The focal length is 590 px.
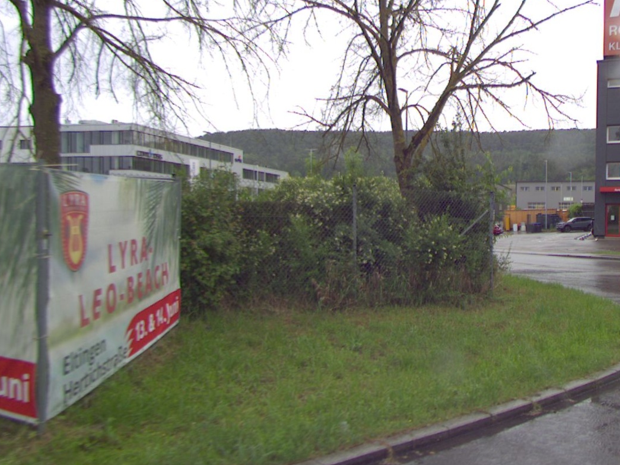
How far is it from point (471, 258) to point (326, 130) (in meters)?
5.16

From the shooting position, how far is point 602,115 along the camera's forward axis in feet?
126

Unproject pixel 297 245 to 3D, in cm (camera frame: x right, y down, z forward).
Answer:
(-17, 20, 966)

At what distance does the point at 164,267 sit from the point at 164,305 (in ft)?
1.38

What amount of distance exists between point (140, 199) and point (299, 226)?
355 cm

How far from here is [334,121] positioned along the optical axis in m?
14.0

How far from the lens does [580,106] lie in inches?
403

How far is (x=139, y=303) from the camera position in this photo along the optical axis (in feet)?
20.6

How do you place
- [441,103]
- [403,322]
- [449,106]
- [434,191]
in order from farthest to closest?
[449,106] > [434,191] > [441,103] > [403,322]

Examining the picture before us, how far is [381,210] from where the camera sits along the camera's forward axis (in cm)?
1132

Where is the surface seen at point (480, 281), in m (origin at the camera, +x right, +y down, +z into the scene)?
(3.27, 0.91, 10.94)

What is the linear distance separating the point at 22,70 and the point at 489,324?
681 centimetres

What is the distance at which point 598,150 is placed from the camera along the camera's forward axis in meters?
38.7

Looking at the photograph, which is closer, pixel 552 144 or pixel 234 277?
pixel 234 277

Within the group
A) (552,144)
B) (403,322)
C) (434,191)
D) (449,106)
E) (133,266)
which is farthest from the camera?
(449,106)

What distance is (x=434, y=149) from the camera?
476 inches

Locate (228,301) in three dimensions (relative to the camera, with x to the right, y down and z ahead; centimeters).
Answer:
(-115, 95, 883)

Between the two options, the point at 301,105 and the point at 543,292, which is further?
the point at 301,105

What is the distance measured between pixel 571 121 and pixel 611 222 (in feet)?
118

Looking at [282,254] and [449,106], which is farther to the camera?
[449,106]

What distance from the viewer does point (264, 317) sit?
8631 millimetres

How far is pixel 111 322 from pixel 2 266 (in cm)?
125

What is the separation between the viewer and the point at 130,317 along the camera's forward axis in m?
6.00
